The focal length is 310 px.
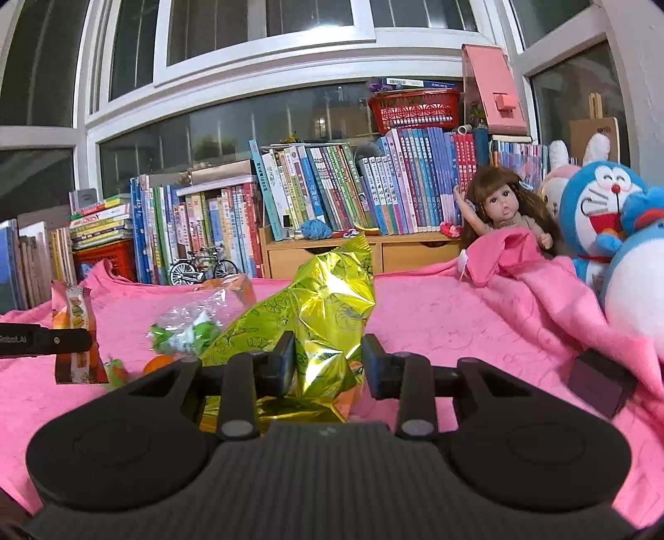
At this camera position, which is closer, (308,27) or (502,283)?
(502,283)

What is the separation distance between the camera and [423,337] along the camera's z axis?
376mm

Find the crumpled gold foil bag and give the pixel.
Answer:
[328, 299]

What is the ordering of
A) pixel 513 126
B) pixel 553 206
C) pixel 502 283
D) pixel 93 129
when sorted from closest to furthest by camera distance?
pixel 502 283, pixel 553 206, pixel 513 126, pixel 93 129

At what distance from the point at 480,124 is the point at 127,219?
2.863ft

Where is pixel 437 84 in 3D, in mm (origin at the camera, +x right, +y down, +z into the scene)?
(251, -407, 587)

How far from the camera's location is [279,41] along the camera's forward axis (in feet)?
2.227

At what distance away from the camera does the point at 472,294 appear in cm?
47.4

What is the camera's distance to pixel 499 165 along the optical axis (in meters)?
0.495

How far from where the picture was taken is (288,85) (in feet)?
2.450

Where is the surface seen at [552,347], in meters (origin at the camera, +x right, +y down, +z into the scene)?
(0.252, 0.094, 0.270)

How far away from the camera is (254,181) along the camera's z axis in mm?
655

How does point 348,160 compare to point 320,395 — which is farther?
point 348,160

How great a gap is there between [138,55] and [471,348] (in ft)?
4.394

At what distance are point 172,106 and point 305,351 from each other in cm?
95.9

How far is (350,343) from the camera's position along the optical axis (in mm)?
134

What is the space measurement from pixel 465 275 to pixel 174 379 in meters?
0.527

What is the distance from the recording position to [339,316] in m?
0.140

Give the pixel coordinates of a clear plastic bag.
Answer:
(187, 322)

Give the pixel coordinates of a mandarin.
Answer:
[158, 364]
